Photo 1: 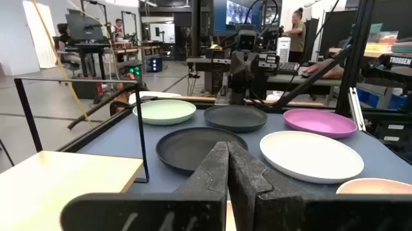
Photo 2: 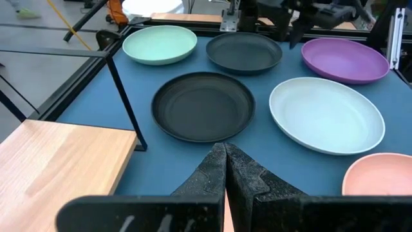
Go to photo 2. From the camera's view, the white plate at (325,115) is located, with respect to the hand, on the right.
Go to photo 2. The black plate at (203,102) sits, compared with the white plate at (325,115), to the left in the photo.
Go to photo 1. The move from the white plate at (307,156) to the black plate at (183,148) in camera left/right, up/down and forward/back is 27.1 centimetres left, 1.4 centimetres up and 2.8 centimetres forward.
